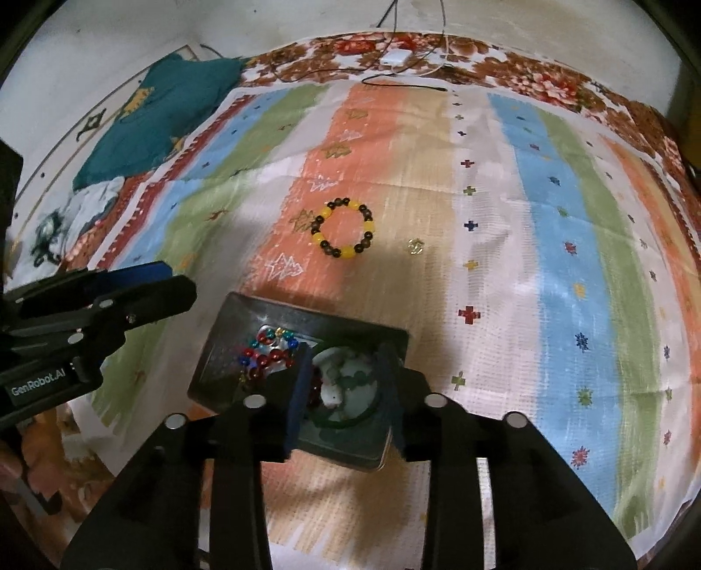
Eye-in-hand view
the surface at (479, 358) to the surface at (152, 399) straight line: 0.327 m
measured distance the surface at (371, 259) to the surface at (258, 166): 0.254 m
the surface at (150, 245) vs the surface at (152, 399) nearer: the surface at (152, 399)
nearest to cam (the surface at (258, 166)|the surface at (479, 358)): the surface at (479, 358)
